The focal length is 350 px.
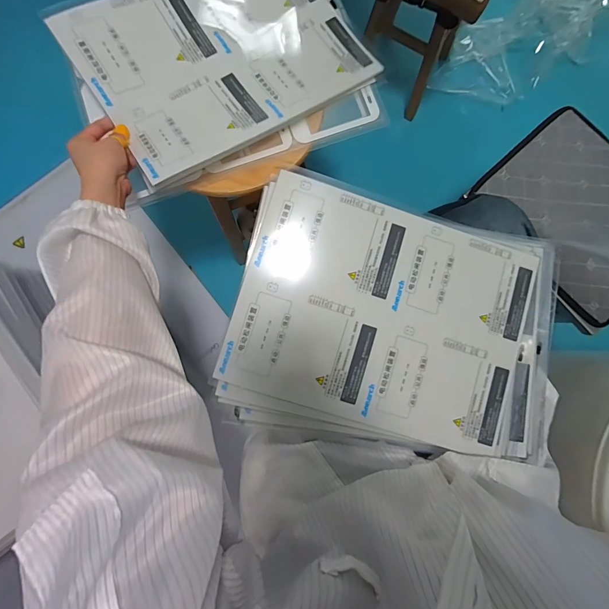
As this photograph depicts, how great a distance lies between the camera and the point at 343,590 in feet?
0.831

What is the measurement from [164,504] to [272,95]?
19.00 inches

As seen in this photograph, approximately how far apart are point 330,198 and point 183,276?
79.9cm

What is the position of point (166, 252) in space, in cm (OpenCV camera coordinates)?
(-43.5, -17.3, 110.9)

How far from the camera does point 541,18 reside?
3.396ft

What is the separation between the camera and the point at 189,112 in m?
0.464

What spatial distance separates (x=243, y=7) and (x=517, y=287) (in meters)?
0.569

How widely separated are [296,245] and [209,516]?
29.0 centimetres

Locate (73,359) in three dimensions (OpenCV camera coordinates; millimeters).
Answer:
(-199, 45, 314)

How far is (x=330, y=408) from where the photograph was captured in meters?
0.452

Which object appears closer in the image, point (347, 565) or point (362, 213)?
point (347, 565)

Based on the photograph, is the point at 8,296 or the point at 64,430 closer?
the point at 64,430

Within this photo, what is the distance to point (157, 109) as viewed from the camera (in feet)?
1.521

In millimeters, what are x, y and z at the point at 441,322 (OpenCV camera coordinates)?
(180, 20, 457)

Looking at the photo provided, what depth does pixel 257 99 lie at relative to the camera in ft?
1.532

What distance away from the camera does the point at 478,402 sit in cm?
46.2

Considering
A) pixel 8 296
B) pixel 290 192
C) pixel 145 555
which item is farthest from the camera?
pixel 8 296

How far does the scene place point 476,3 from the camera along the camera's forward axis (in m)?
0.609

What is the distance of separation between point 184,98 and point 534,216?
62.4 cm

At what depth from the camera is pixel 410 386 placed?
456mm

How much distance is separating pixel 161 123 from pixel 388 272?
1.210 ft

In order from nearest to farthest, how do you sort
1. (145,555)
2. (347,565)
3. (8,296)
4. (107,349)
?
(145,555)
(347,565)
(107,349)
(8,296)
